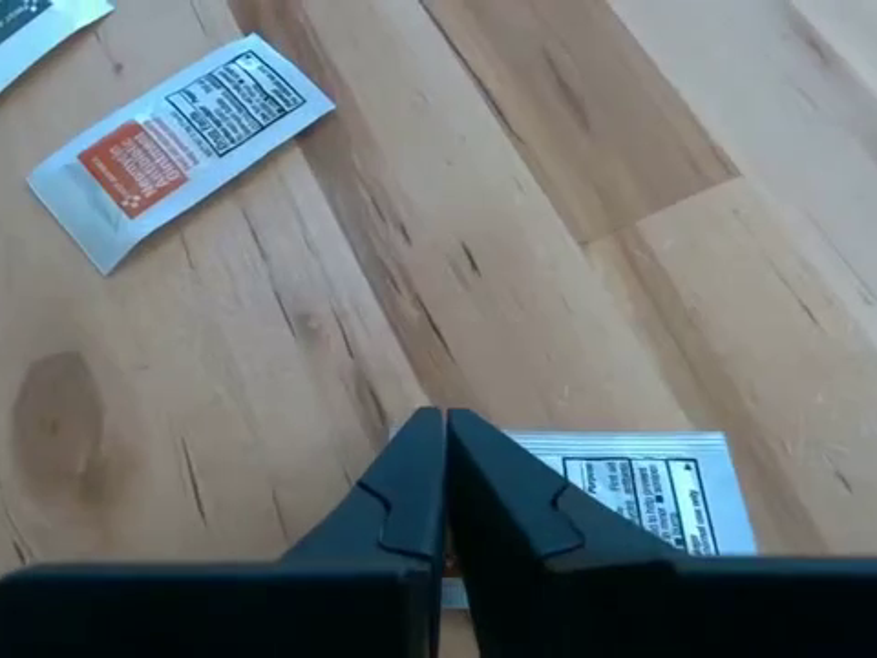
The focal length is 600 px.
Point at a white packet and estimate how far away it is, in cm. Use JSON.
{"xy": [170, 147], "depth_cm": 10.3}
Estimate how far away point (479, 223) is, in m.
0.105
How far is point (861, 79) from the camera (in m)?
0.121
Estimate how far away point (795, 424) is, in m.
0.100
